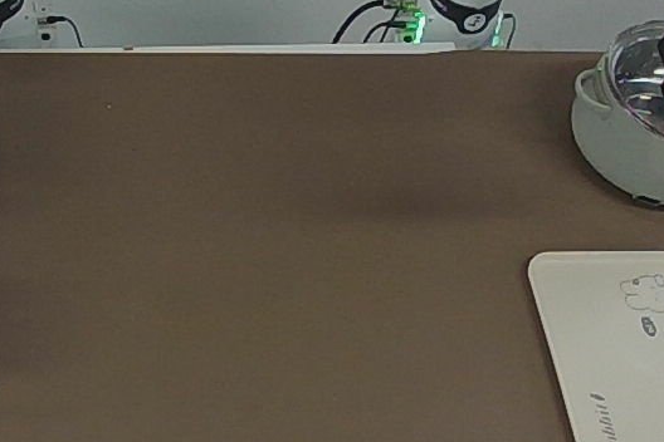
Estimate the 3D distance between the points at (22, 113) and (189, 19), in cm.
91.7
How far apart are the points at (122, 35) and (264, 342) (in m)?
1.278
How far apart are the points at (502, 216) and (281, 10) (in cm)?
107.8
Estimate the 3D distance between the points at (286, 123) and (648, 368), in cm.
57.9
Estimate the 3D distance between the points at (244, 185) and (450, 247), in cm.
29.6
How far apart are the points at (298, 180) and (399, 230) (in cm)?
15.8
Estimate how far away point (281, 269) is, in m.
1.017
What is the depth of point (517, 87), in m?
1.210
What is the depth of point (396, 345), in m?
0.957
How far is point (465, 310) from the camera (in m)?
0.987
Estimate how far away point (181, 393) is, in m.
0.916
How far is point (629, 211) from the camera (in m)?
1.075
